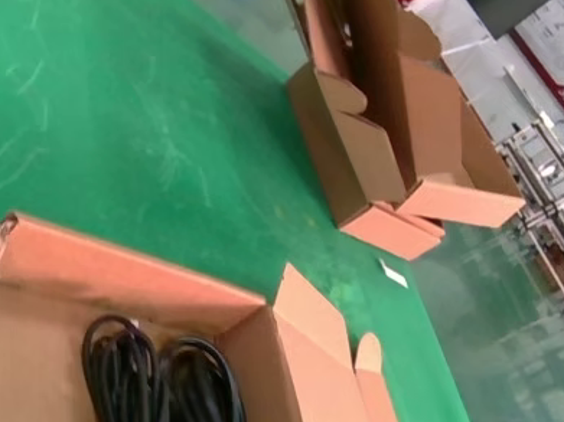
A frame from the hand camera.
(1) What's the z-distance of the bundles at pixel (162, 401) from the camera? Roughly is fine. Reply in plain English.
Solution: From where the picture was taken, the bundles at pixel (162, 401) is about 0.28 m away.
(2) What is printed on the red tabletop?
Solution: The tabletop is green, not red, and no print is visible on it.
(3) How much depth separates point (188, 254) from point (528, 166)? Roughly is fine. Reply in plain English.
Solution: The range offset of point (528, 166) beyond point (188, 254) is 4.77 m.
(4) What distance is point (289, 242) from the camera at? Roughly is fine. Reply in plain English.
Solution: Point (289, 242) is at a depth of 0.54 m.
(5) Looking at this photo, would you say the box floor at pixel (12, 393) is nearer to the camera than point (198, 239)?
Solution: yes
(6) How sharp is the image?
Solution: Somewhat blurry and soft
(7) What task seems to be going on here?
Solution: Items such as cables are being packed into or unpacked from cardboard boxes.
